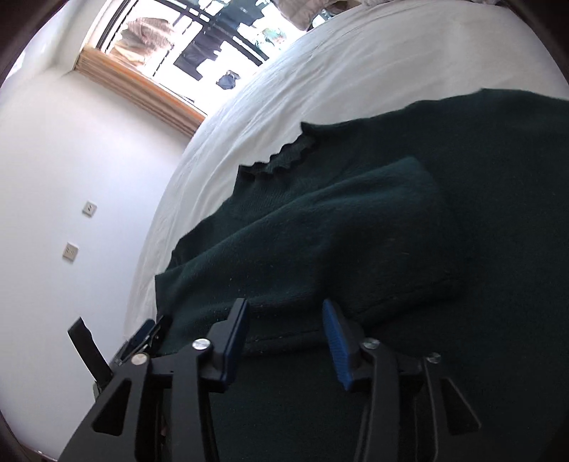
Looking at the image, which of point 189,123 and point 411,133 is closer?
point 411,133

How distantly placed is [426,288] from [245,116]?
0.567m

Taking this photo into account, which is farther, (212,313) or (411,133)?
(212,313)

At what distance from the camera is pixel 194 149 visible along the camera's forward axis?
0.783 meters

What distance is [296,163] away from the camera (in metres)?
0.203

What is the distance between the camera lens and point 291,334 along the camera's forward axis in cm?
13.1

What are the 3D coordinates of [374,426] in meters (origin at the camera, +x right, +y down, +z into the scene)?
(0.024, 0.049, 0.041)

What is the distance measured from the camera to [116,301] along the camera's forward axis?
1.042 meters

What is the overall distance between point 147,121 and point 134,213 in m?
1.215

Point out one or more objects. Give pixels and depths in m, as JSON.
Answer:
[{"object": "folded sleeve", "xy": [338, 231], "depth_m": 0.122}]

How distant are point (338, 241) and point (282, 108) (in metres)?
0.326

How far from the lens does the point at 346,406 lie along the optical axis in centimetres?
9.6

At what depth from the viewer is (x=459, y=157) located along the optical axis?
97mm

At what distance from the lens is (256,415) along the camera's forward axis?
0.418 feet

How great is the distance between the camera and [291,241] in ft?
0.473

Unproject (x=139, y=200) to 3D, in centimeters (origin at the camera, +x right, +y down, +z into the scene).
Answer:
(-118.3, -37.8, 145.7)

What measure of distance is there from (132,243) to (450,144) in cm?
169.6
